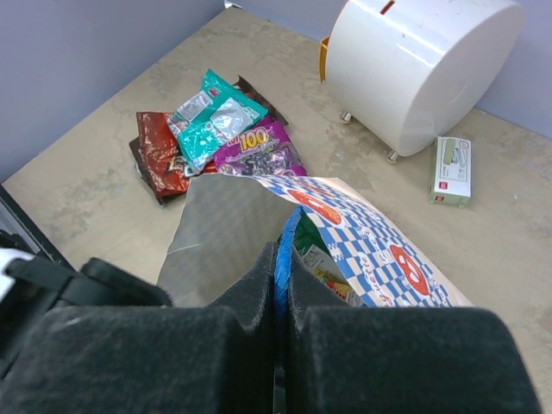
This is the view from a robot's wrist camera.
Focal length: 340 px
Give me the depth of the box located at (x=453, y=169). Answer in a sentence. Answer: The range from the camera to the box located at (x=453, y=169) is 545mm.
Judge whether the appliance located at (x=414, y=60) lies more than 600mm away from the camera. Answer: no
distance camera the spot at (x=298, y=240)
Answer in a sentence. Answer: The camera sees the spot at (x=298, y=240) at a depth of 509mm.
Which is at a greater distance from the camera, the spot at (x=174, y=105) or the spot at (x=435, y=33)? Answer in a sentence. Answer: Comparing how far the spot at (x=174, y=105) and the spot at (x=435, y=33) are from the camera, the farther is the spot at (x=174, y=105).
